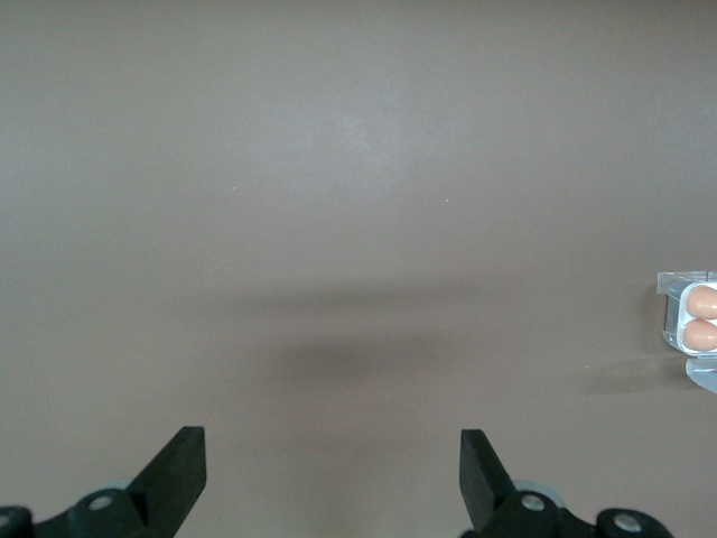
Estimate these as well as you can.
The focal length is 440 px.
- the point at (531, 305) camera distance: 589 mm
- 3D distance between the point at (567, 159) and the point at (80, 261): 652 mm
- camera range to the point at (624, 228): 574 mm
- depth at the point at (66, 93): 535 mm
